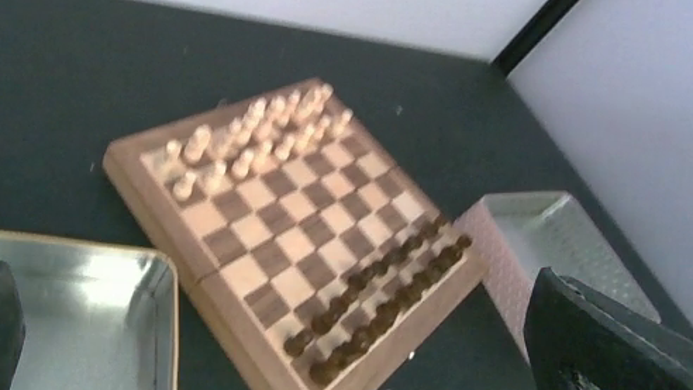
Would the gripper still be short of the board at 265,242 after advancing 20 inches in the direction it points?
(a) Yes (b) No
b
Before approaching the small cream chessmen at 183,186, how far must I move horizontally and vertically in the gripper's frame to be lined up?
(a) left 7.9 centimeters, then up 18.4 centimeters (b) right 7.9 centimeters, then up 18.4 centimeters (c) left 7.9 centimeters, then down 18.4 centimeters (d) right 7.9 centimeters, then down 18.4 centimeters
c
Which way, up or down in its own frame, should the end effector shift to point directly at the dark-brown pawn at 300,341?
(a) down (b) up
a
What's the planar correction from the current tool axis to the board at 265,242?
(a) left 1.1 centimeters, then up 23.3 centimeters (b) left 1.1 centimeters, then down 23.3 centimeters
b
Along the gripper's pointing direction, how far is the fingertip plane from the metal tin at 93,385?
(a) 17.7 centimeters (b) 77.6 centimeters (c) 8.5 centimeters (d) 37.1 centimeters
a
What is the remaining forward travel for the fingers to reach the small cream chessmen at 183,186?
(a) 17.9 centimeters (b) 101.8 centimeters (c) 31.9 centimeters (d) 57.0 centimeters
c
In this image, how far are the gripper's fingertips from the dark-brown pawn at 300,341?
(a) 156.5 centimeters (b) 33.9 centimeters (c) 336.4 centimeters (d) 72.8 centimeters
b
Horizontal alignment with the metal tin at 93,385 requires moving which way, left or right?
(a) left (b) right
a
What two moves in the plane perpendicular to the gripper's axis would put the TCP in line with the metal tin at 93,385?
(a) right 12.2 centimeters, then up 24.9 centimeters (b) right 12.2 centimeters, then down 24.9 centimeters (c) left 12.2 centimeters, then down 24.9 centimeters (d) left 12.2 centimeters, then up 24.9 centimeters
c
